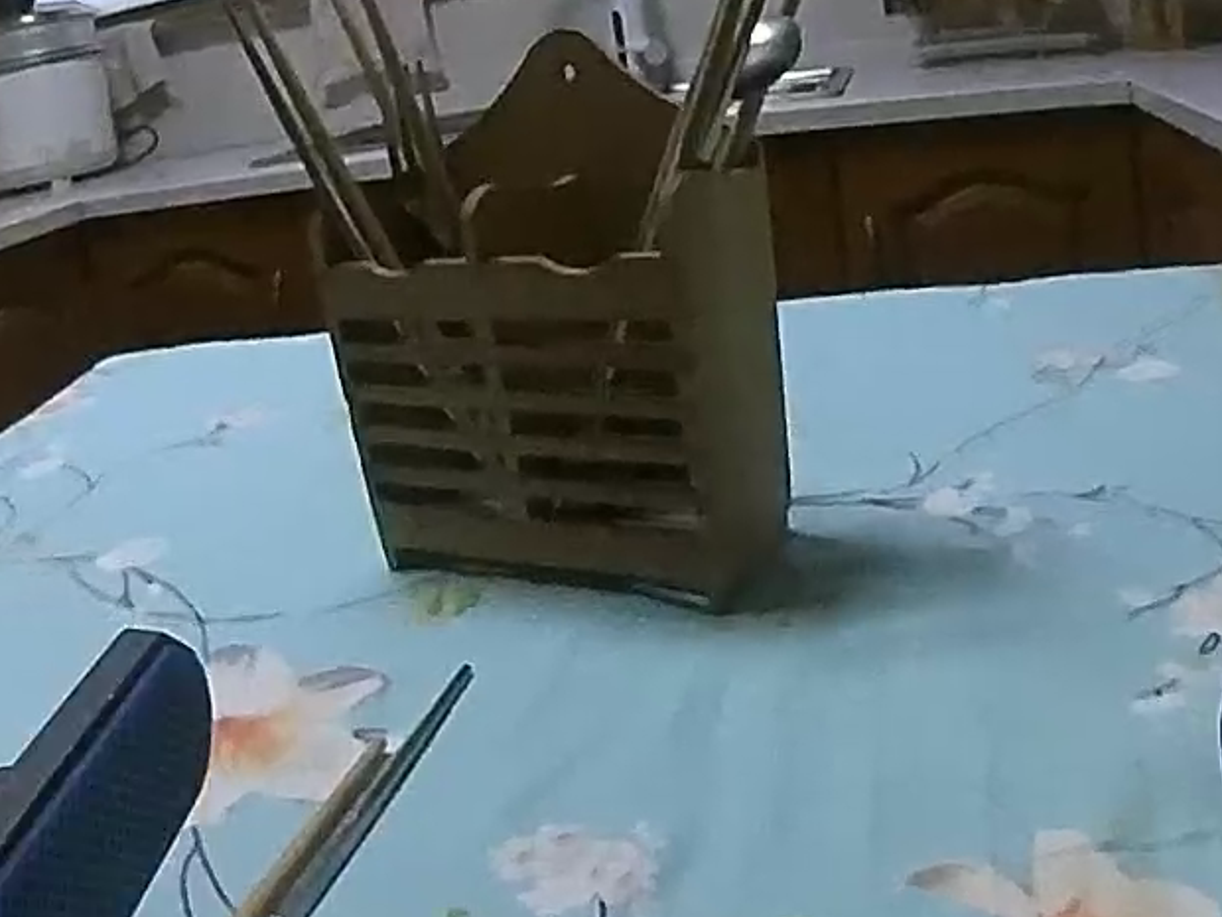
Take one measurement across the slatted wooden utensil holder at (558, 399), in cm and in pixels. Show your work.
Physical size ~ 18.5 cm
Edge pixels: (530, 62), (572, 579)
Size in the image = sqrt((572 - 530)**2 + (579 - 62)**2) = 519 px
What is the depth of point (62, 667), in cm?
36.9
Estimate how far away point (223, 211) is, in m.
1.546
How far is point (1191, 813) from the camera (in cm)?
24.6
